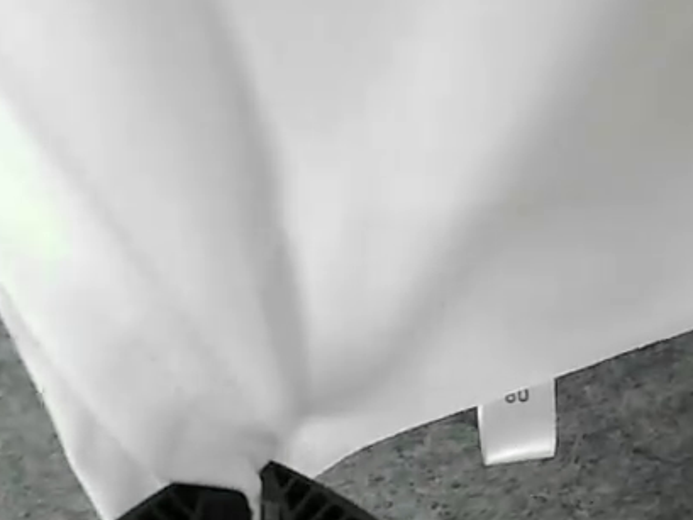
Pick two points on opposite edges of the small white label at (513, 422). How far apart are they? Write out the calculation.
True size ≈ 1.5 cm
Endpoints: (478, 427), (557, 417)
Size in pixels = sqrt((557 - 478)^2 + (427 - 417)^2) = 80 px
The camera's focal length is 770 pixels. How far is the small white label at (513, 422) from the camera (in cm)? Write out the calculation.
Depth = focal length * true size / size in pixels = 770 * 1.5 / 80 = 14.4 cm
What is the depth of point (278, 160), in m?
0.110
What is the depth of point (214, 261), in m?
0.117
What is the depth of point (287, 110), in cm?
10.6
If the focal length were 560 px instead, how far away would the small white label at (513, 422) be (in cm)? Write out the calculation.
Depth = focal length * true size / size in pixels = 560 * 1.5 / 80 = 10.5 cm
